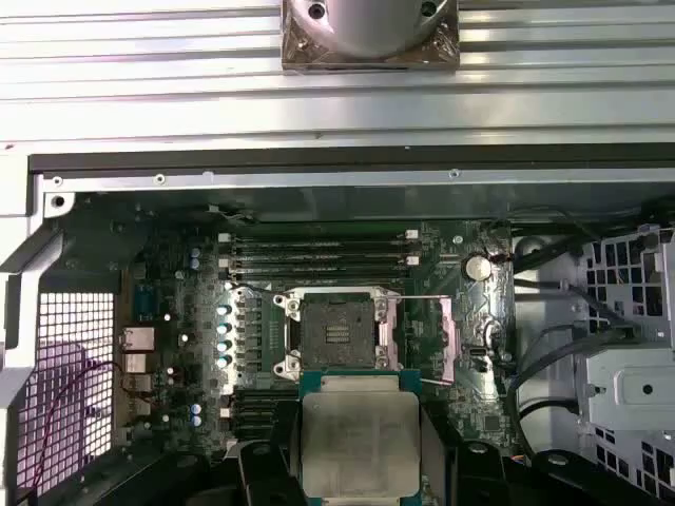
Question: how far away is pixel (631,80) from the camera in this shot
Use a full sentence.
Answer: Relative to the camera, pixel (631,80) sits at a depth of 0.370 m.

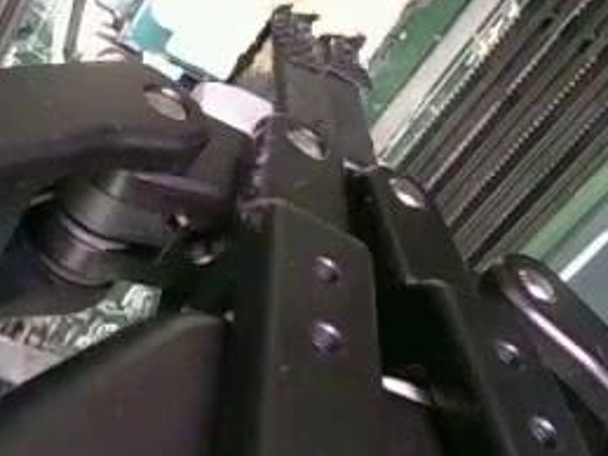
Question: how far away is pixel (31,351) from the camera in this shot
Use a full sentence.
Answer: Relative to the camera, pixel (31,351) sits at a depth of 0.244 m.

